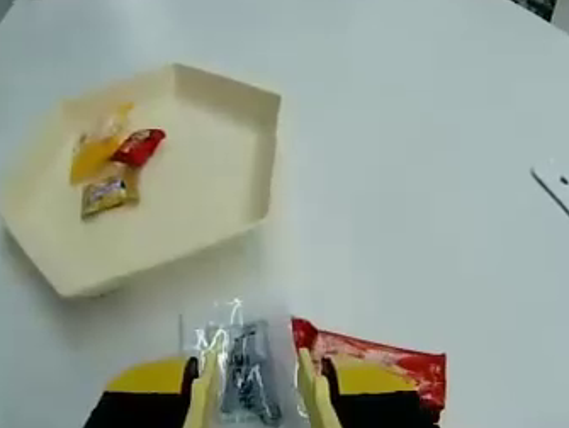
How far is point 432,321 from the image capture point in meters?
0.181

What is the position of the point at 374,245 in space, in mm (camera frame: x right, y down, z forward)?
(55, 19, 214)

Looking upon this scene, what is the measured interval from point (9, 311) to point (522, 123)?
0.468m

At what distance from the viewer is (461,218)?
8.93 inches

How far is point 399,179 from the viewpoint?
0.249 metres

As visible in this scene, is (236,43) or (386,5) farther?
(386,5)

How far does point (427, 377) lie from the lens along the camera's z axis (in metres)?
0.149

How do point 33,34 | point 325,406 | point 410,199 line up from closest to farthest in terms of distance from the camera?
point 325,406 < point 410,199 < point 33,34

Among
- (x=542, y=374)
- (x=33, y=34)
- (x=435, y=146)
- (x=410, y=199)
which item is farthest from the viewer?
(x=33, y=34)

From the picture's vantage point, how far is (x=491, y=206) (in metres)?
0.234

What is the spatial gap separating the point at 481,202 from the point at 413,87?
152mm

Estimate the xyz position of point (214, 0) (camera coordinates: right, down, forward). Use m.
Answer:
(-0.109, -0.345, 0.500)

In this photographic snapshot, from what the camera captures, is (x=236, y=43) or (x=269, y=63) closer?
(x=269, y=63)

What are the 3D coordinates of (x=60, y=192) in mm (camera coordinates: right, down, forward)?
(-166, -15, 230)

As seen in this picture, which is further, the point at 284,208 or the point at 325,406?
the point at 284,208

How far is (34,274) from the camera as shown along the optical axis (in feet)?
0.634

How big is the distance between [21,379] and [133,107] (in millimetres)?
236

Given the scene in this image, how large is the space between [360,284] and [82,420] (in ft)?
0.557

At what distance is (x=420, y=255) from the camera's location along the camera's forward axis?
20.9 cm

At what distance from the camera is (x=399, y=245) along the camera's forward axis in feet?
0.700

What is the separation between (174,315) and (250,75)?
24.9 cm

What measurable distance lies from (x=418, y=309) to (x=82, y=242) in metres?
0.208

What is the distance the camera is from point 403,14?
1.562 feet
